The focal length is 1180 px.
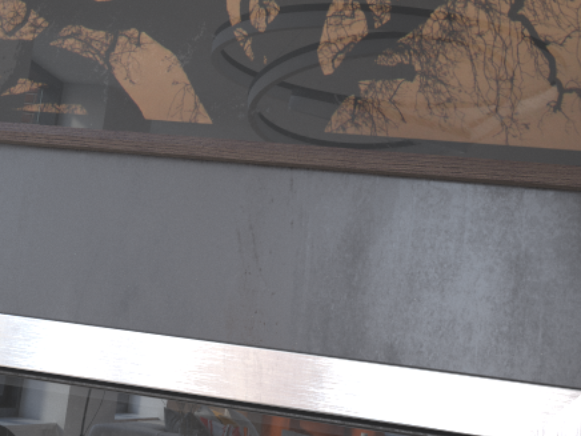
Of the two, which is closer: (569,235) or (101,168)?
(569,235)

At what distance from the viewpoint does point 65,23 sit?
162 cm

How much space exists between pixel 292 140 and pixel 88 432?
0.47m

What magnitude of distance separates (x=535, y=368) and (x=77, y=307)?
0.59 m

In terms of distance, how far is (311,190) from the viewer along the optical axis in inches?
60.3

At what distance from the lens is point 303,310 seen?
151 cm

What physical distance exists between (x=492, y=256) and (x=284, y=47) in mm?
377

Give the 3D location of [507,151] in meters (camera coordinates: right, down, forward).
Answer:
(0.26, -0.08, 1.47)

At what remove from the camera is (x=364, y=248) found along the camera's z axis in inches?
59.3

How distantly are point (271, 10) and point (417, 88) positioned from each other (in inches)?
8.8

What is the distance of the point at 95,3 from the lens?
161 cm

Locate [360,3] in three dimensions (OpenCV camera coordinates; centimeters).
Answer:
(9, -28, 154)

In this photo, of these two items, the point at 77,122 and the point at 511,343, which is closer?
the point at 511,343

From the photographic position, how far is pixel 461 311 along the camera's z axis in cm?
147

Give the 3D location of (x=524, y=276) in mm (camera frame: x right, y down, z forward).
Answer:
(279, 70, 1463)

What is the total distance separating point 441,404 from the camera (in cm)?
146

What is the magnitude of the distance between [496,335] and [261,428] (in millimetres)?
313

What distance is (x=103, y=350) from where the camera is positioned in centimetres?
155

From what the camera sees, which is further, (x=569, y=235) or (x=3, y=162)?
(x=3, y=162)

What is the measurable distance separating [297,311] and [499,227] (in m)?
0.27

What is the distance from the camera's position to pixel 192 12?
158 centimetres
